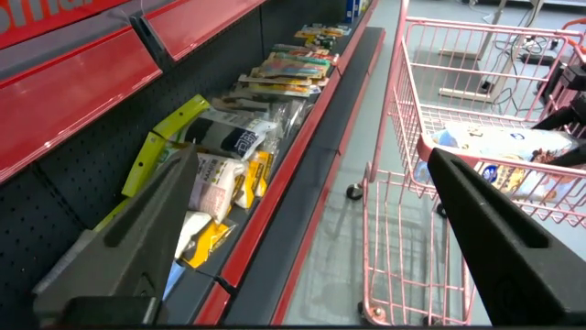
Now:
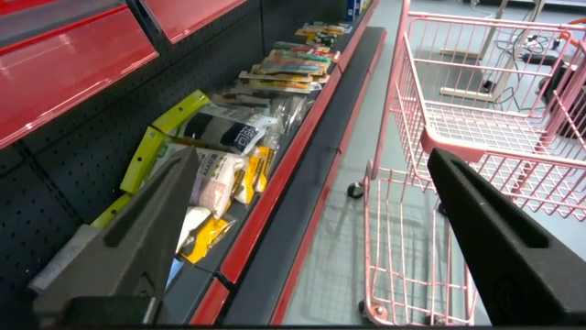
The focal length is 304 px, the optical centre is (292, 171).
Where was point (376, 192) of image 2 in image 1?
[375, 194]
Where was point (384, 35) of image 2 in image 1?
[382, 35]
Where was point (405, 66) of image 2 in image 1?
[402, 71]
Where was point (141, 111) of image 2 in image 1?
[142, 116]
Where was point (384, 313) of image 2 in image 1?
[382, 315]
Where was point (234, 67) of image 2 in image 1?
[234, 70]
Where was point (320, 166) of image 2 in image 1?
[319, 168]
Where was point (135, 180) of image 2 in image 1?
[136, 185]
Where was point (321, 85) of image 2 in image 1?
[320, 88]
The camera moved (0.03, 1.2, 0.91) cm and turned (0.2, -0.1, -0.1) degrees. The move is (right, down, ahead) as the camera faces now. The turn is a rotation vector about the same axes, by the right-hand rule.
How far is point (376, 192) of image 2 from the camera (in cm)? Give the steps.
Same point in image 1: (375, 194)
Lens distortion: small
Without the rotation = (375, 194) rotated by (-0.2, 0.1, 0.1) degrees = (376, 195)
Parallax in y = 195 - 192 = 3 px, too small to triangulate
Depth ≈ 129.6 cm
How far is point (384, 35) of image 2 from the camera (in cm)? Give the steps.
Same point in image 1: (382, 35)
Lens distortion: small
Without the rotation = (382, 35) rotated by (-0.2, 0.1, 0.1) degrees = (383, 36)
Parallax in x = 383 - 384 = -1 px, too small to triangulate
Depth ≈ 224.2 cm
